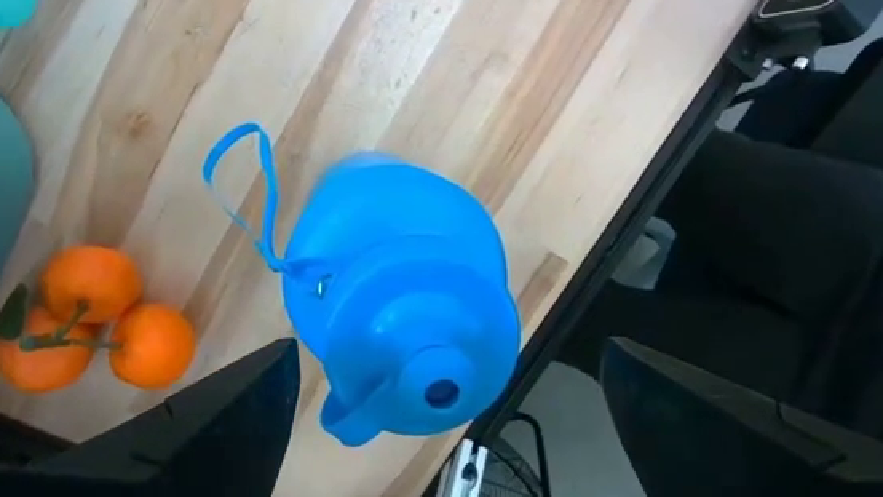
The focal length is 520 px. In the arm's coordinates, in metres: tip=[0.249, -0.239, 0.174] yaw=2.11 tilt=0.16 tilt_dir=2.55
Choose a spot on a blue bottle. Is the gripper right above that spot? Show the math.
Blue bottle: pixel (401, 314)
Spot straight below the gripper: (454, 356)
Gap right in the picture ≈ -0.011 m
Gap up in the picture ≈ 0.008 m
Picture right, in the arm's axes = (cos(yaw), sin(yaw)) = (cos(2.11), sin(2.11)) = (-0.513, 0.858)
Picture up, in the arm's axes = (-sin(yaw), cos(yaw)) = (-0.858, -0.513)
Move = gap right × picture right + gap up × picture up = -0.011 × (-0.513, 0.858) + 0.008 × (-0.858, -0.513) = (-0.001, -0.014) m
Target = tip + move = (0.249, -0.239) + (-0.001, -0.014) = (0.248, -0.253) m
Distance to move = √((-0.001)² + (-0.014)²) = 0.014 m
Lined up (within 0.02 m)? 0.014 < 0.02, so yes
